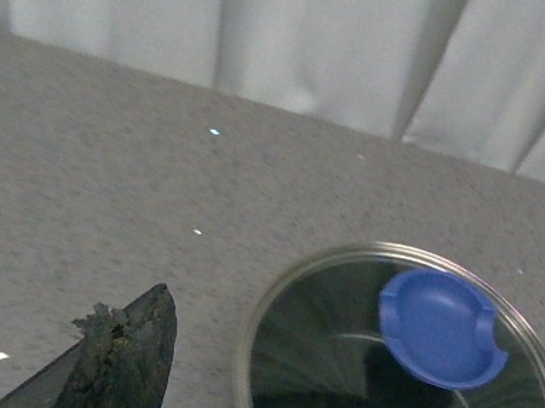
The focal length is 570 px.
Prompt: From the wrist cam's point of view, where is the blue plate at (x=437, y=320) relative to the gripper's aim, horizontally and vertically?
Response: 2.7 cm to the right; 10.8 cm down

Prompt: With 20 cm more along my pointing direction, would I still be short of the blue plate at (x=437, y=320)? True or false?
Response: false

